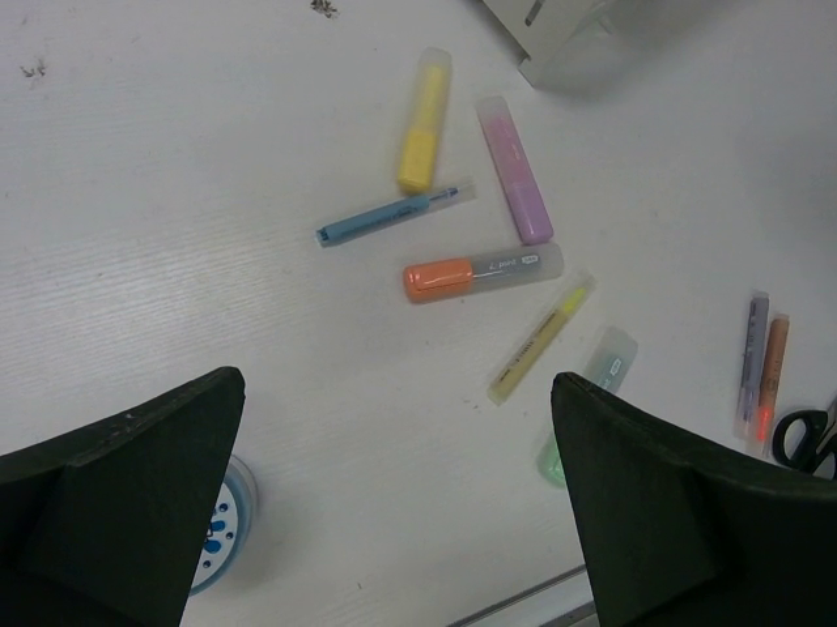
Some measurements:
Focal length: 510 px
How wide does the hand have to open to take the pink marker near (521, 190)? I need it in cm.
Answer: Around 2.4cm, I'd say.
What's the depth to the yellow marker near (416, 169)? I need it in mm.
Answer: The yellow marker near (416, 169) sits about 350mm away.
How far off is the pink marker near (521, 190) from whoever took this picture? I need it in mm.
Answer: It's 368mm away.
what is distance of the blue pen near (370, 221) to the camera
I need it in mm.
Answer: About 343mm.
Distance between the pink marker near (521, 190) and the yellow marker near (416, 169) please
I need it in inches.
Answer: Somewhere around 3.1in.
